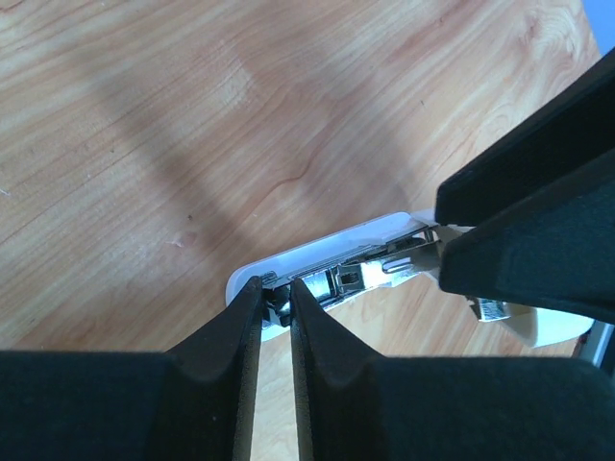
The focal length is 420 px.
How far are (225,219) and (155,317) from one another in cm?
4.5

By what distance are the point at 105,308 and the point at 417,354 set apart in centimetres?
15.8

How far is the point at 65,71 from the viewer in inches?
5.08

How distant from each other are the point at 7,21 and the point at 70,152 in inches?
1.68

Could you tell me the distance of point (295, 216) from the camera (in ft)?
0.590

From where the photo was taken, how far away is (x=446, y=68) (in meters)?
0.255

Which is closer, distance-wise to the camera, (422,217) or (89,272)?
(89,272)

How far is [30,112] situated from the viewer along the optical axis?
122mm

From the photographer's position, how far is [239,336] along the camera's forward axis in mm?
91

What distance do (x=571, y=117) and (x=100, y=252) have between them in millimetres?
137

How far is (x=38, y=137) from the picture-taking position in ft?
0.404

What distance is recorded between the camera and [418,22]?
9.52 inches

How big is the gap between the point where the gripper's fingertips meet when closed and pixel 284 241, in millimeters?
31

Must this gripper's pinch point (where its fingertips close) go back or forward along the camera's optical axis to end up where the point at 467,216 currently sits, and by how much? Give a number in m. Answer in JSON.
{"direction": "back", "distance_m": 0.031}

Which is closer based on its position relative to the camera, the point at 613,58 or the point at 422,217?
the point at 613,58

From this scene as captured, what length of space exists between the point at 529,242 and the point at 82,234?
0.125 m

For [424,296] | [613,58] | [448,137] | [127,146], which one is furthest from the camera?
[448,137]

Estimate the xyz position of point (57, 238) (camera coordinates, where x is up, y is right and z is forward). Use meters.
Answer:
(-0.003, -0.079, 0.124)

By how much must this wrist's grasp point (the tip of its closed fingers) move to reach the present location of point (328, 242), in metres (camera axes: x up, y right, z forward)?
(0.015, 0.020, 0.019)

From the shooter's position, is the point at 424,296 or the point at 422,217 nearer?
the point at 422,217

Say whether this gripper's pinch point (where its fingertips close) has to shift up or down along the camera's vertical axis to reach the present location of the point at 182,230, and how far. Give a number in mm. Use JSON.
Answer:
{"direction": "up", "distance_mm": 20}

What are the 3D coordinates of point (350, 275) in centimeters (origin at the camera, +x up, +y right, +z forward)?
(-1.7, 1.6, 15.9)

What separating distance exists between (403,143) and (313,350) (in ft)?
0.547

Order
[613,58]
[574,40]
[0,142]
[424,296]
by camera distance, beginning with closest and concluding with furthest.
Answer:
[613,58] < [0,142] < [424,296] < [574,40]

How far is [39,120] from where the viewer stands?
0.124 meters

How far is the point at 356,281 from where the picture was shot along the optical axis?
6.25 inches

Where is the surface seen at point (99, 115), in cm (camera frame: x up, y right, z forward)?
(3.9, -7.0, 13.4)
